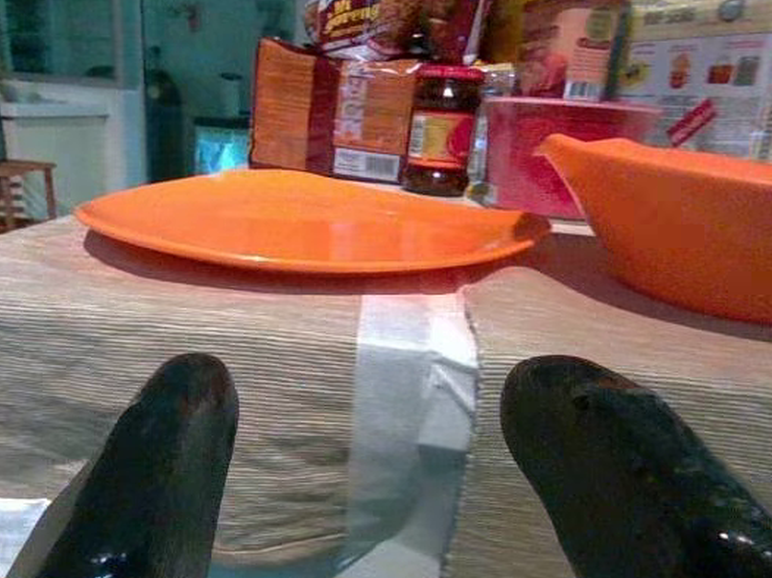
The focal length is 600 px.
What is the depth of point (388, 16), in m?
0.551
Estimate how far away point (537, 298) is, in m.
0.243
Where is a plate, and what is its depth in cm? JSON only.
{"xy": [297, 210], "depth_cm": 37.6}
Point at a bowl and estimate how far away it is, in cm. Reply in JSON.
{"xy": [702, 254], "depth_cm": 21.9}
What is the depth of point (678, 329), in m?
0.222
